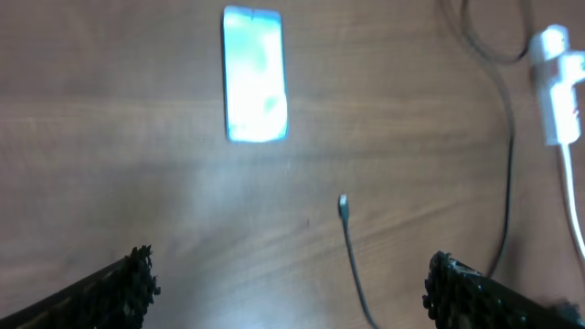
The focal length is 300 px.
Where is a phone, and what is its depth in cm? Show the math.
Pixel: (257, 112)
Edges: (225, 75), (283, 71)
Span in the image = √((283 − 225)² + (75 − 71)²) = 58 px
True span ≈ 7.2 cm
Distance = focal length × true span / span in the image = 300 × 7.2 / 58 = 37.2 cm
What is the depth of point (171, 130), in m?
0.34
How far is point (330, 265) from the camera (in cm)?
39.0
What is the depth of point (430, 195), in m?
0.45
